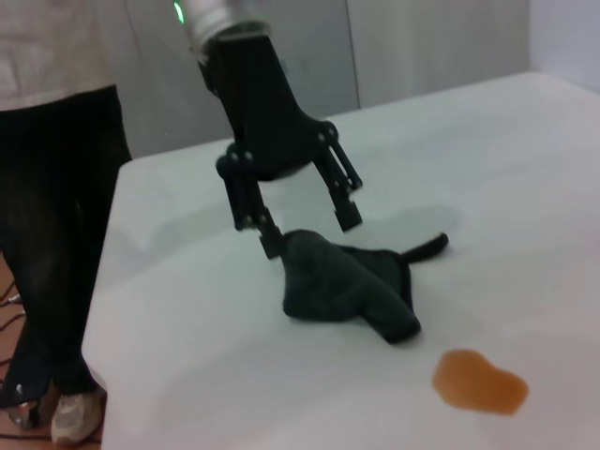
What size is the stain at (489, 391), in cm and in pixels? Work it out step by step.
Physical span ~ 5.1 cm
Endpoints: (438, 365), (519, 406)
Apparent span = sqrt((519 - 438)**2 + (406 - 365)**2) = 91 px
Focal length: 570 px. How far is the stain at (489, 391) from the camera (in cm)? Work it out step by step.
Depth = focal length * physical span / apparent span = 570 * 5.1 / 91 = 31.9 cm
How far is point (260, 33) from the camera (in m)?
0.372
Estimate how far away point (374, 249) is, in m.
0.449
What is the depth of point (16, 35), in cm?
99.1
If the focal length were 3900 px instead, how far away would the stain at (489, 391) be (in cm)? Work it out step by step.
Depth = focal length * physical span / apparent span = 3900 * 5.1 / 91 = 218.6 cm
